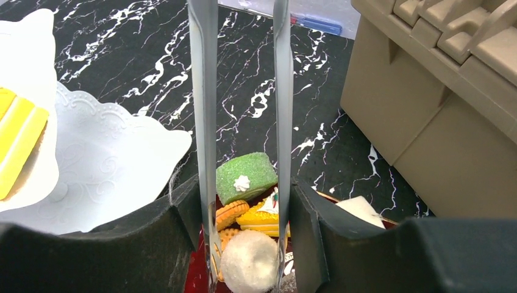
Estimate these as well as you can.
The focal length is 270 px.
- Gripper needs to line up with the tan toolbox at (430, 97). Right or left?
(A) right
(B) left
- A
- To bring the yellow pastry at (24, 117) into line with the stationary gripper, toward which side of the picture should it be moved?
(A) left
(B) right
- B
